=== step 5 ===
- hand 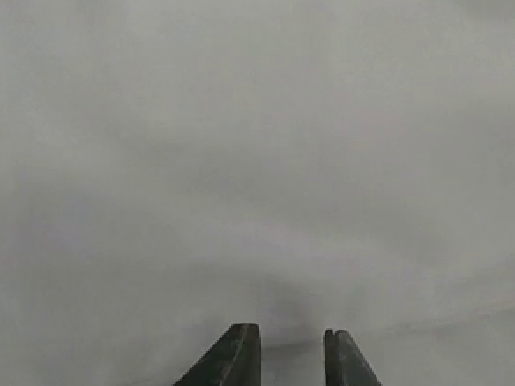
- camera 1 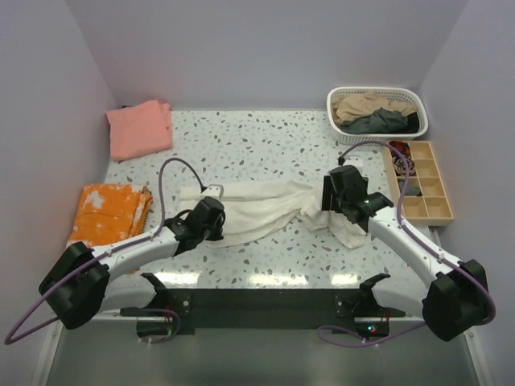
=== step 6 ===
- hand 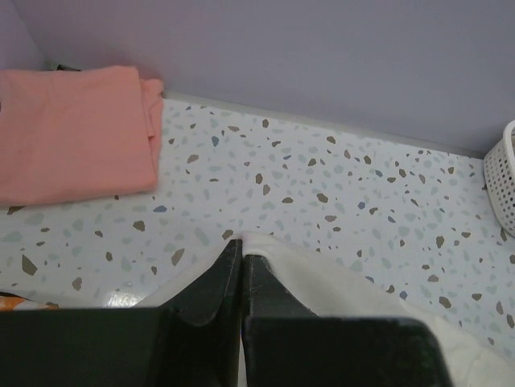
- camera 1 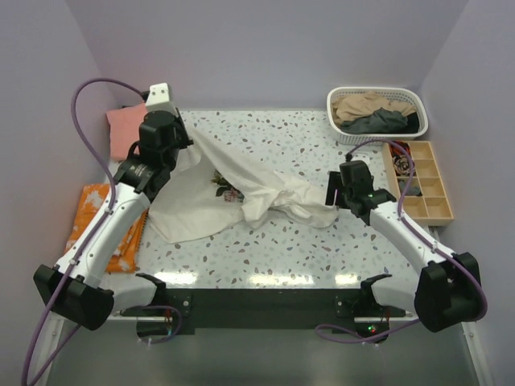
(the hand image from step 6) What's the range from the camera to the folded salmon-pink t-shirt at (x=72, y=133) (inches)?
18.7
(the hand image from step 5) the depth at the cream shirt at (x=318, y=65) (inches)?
6.5
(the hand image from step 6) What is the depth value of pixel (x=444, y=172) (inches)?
23.9
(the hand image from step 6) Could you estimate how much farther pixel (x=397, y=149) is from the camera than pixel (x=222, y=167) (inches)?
3.4
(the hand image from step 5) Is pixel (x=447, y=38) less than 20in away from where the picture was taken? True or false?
true
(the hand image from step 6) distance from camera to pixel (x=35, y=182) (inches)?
17.1
